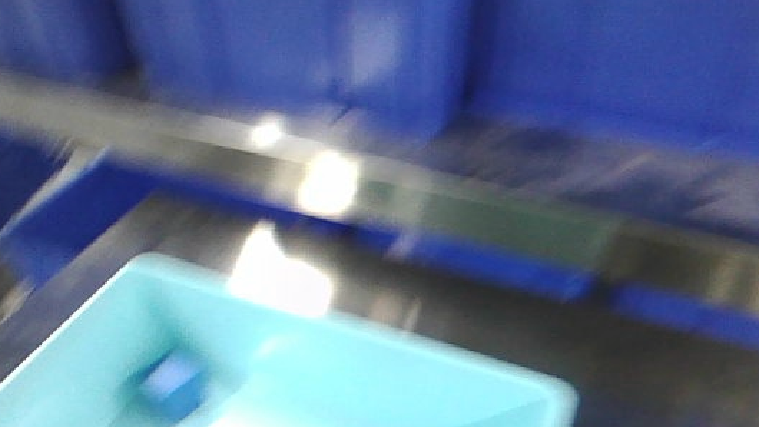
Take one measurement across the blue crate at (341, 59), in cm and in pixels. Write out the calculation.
Real size: about 33.1 cm
Opposite edges: (141, 59), (466, 59)
Apparent size = 466 - 141 = 325 px
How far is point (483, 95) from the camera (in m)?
0.67
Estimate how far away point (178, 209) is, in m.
0.88
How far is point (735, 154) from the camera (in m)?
0.61
